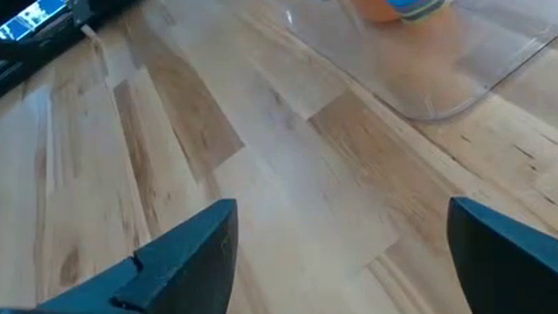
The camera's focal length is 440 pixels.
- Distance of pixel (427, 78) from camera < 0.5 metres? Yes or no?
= yes
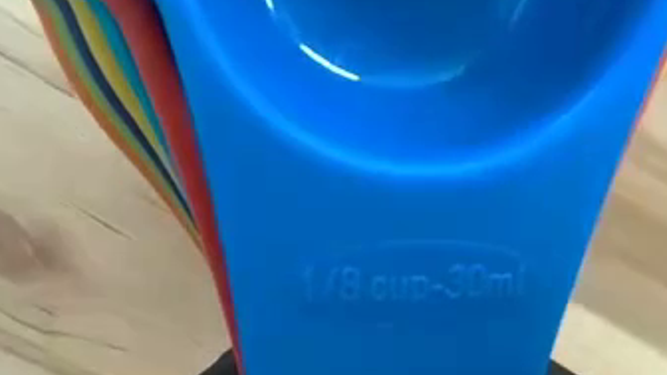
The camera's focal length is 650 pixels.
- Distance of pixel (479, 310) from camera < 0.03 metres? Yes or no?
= no
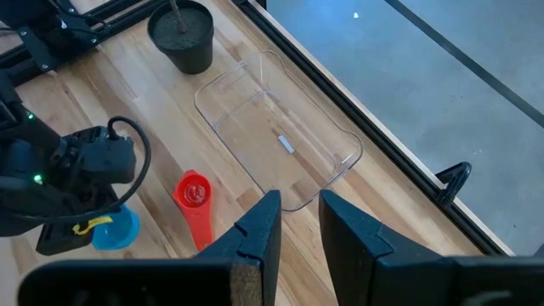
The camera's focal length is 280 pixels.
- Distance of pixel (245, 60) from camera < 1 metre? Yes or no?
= yes
